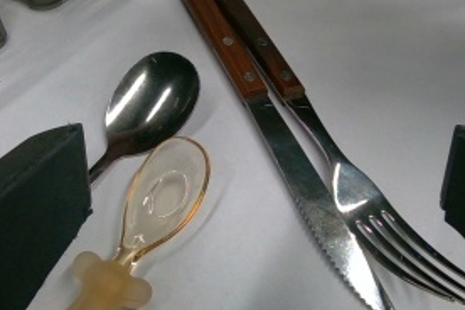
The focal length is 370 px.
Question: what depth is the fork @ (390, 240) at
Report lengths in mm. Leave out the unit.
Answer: 141

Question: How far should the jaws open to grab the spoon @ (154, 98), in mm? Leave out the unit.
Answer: 31

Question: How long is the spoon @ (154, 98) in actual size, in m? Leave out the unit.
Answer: 0.054

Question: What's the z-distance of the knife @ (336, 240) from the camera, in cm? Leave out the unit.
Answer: 13.9

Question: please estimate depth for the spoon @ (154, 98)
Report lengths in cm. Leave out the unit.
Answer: 16.0

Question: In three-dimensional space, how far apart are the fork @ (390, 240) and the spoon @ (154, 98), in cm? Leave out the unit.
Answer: 11.2

